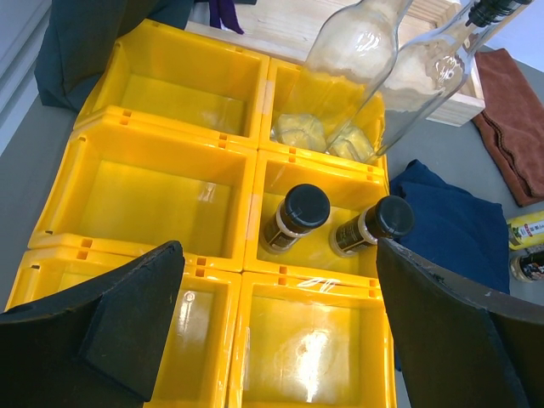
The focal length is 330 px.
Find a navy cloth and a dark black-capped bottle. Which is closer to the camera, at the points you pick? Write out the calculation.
Navy cloth: pixel (460, 233), depth ~ 42.1 cm
Dark black-capped bottle: pixel (304, 208), depth ~ 28.3 cm
Comparison: 28.3 < 42.1
Answer: dark black-capped bottle
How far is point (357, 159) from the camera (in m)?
0.383
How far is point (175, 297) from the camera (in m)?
0.140
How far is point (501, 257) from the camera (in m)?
0.438
